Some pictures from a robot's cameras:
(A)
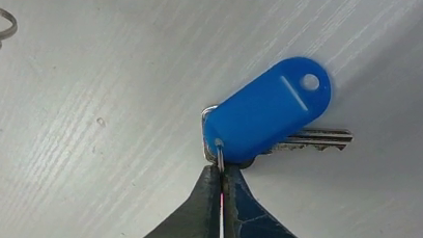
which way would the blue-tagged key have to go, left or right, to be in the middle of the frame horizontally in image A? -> left
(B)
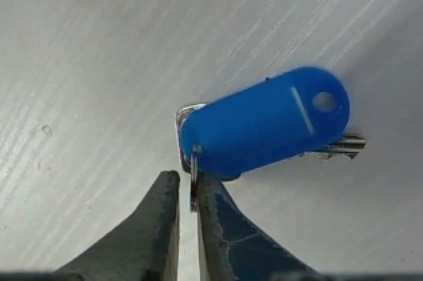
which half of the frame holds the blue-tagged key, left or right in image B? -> right
